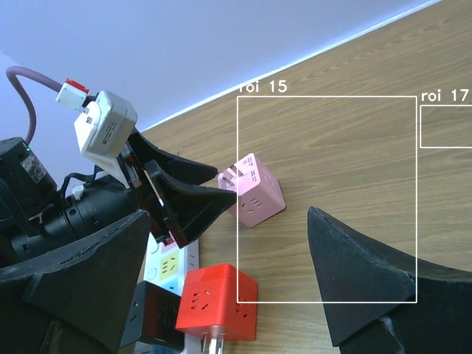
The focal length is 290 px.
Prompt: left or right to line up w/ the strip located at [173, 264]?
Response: Left

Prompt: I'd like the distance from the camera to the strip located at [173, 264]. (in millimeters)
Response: 379 mm

